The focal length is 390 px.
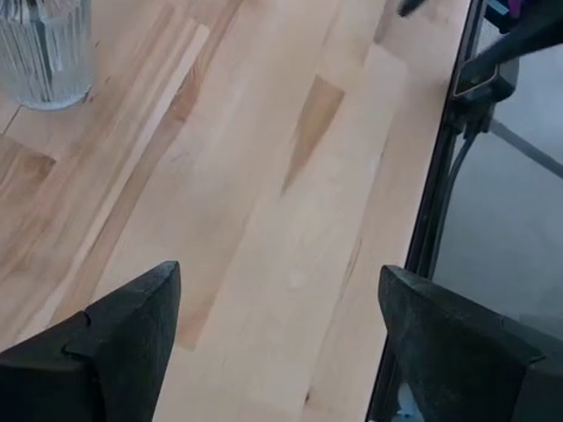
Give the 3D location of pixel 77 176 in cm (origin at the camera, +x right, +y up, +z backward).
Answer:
(-13.3, 2.2, -24.5)

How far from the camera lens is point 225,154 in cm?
29.2

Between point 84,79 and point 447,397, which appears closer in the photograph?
point 447,397

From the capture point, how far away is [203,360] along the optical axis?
0.830 feet

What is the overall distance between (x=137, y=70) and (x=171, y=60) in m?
0.028

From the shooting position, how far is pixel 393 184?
1.152 ft

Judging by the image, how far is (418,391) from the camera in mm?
90

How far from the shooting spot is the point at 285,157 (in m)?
0.313

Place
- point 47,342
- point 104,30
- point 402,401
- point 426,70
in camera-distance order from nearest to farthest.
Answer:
point 47,342, point 104,30, point 402,401, point 426,70

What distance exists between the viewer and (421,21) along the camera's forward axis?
0.416 meters

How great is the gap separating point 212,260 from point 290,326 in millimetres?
74

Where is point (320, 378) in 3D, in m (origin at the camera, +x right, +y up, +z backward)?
(0.028, -0.121, -0.284)

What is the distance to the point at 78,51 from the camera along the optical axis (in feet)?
0.698

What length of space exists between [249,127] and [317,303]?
144 millimetres

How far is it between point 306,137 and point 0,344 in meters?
0.254

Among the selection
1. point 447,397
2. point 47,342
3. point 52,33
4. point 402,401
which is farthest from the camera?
point 402,401

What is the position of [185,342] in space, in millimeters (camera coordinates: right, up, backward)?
(-63, -86, -251)

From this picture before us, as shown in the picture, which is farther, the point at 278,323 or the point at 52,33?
the point at 278,323

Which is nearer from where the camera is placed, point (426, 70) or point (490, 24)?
point (426, 70)

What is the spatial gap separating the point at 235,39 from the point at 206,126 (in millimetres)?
83

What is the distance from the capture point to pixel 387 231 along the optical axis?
338 mm

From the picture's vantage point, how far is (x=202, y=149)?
285mm

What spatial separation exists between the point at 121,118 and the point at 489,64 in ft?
0.918
